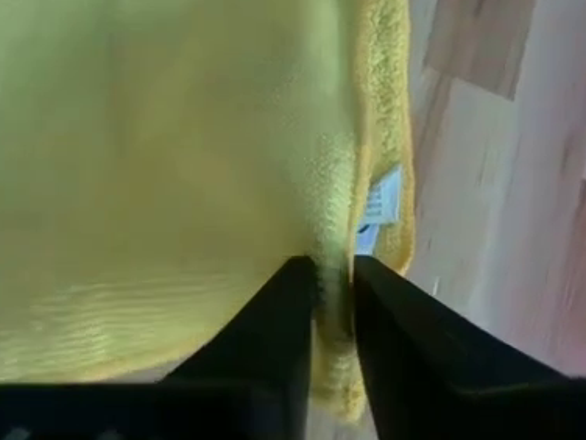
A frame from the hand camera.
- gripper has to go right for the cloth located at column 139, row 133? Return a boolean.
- False
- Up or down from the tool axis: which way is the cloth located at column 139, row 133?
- Up
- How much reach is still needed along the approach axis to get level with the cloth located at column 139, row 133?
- 1.5 in
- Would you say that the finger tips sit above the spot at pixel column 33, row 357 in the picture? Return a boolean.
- True
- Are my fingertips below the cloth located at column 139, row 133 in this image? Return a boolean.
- True
